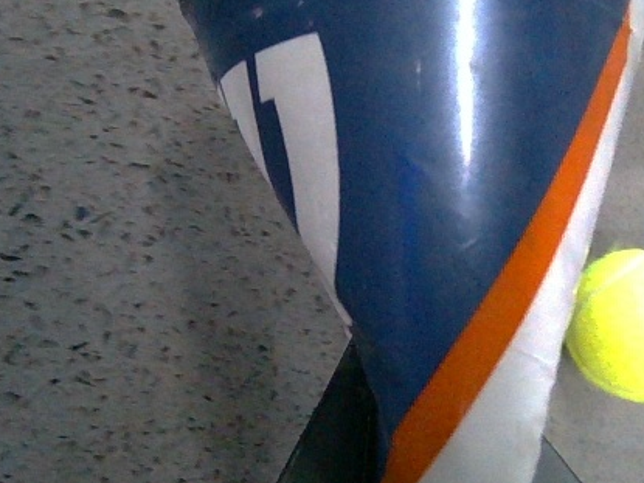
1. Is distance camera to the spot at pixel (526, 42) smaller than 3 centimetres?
No
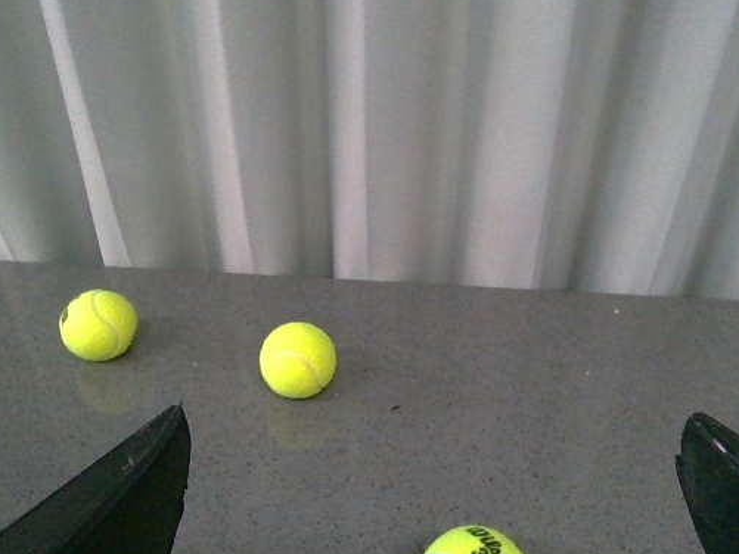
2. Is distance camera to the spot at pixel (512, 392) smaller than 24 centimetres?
No
